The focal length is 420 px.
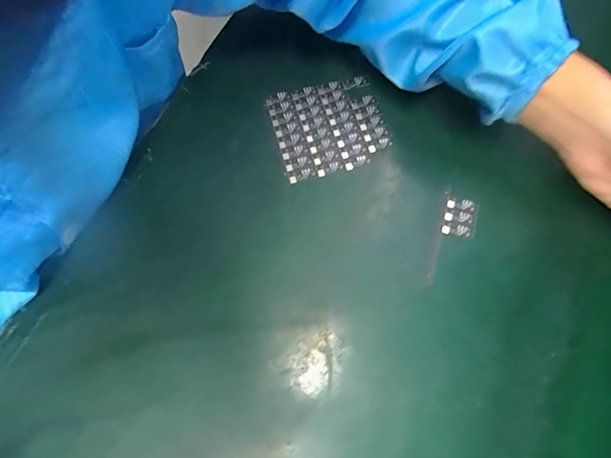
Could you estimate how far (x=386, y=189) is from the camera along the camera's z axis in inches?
14.17

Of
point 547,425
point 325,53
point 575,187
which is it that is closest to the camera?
point 547,425

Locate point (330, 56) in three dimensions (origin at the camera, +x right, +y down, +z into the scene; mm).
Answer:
(26, -176, 424)

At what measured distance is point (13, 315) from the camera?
1.011 feet

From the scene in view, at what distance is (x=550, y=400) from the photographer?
11.66 inches

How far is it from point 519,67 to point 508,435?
0.850ft

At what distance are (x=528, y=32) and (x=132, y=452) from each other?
0.404 metres

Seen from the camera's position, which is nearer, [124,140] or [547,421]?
[547,421]

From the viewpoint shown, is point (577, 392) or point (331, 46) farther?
point (331, 46)

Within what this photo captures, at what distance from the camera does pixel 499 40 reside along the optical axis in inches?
12.19

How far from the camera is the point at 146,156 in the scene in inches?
14.39

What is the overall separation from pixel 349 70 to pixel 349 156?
10.8cm

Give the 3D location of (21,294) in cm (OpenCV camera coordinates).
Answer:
(-20.6, 4.7, 30.3)

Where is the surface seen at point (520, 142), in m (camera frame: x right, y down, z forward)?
(0.176, -0.071, 0.343)

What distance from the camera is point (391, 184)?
14.15 inches

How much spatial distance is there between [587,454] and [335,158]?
28.3 centimetres

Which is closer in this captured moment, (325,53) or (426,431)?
(426,431)

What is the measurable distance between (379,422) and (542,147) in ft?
0.809

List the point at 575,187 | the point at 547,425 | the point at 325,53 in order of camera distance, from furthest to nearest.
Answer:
the point at 325,53, the point at 575,187, the point at 547,425

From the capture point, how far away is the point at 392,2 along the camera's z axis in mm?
346

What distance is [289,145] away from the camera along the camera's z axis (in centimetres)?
36.9

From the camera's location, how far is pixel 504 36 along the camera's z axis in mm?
308

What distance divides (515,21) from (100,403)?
405 millimetres
